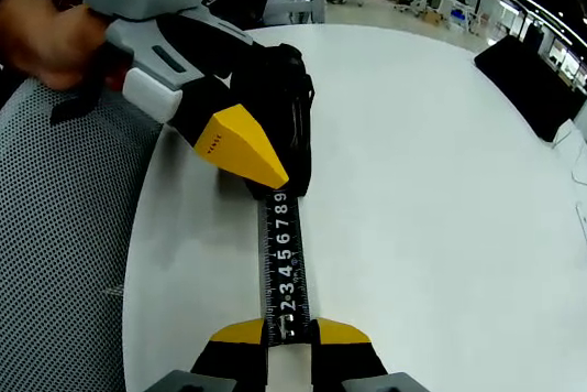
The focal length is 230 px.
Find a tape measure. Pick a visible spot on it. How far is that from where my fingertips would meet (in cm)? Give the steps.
Where the fingertips would meet: at (297, 309), depth ≈ 12.5 cm
Tape measure: at (286, 308), depth ≈ 10.9 cm
Ahead = object depth − fingertip depth = 10.9 − 12.5 = -1.6 cm
Right of the fingertips ≈ -0.6 cm
Down from the fingertips ≈ -0.8 cm
Straight-line distance = √(ahead² + right² + down²) = √((-1.6)² + (-0.6)² + (-0.8)²) = 1.9 cm
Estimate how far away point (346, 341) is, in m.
0.080
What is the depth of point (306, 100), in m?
0.129
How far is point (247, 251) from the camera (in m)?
0.151
